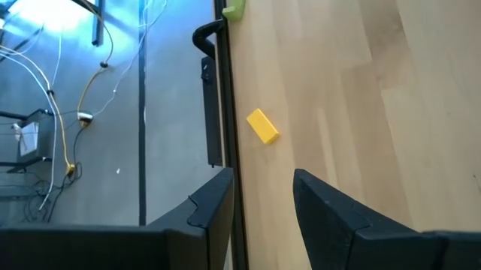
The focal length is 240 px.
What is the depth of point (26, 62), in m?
3.19
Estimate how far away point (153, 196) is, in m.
1.68
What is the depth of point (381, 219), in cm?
6.2
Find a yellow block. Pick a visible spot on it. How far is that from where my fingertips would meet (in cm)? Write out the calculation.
Where the fingertips would meet: pixel (265, 180), depth ≈ 11.0 cm
Yellow block: pixel (263, 127), depth ≈ 41.4 cm
Ahead = object depth - fingertip depth = 41.4 - 11.0 = 30.4 cm
Right of the fingertips ≈ 2.5 cm
Down from the fingertips ≈ -3.7 cm
Straight-line distance = sqrt(ahead^2 + right^2 + down^2) = sqrt(30.4^2 + 2.5^2 + (-3.7)^2) = 30.7 cm
